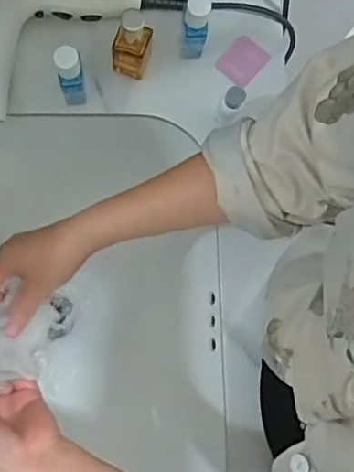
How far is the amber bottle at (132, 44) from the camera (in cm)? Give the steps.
Edges: (139, 10), (123, 75)
True span ~ 6.6 cm
Apparent span = sqrt((139 - 123)**2 + (75 - 10)**2) = 67 px
Focal length ~ 540 px
Depth = focal length * true span / apparent span = 540 * 6.6 / 67 = 53.2 cm
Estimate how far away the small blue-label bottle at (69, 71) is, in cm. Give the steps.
Edges: (63, 45), (78, 105)
True span ~ 6.2 cm
Apparent span = sqrt((78 - 63)**2 + (105 - 45)**2) = 62 px
Depth = focal length * true span / apparent span = 540 * 6.2 / 62 = 54.0 cm
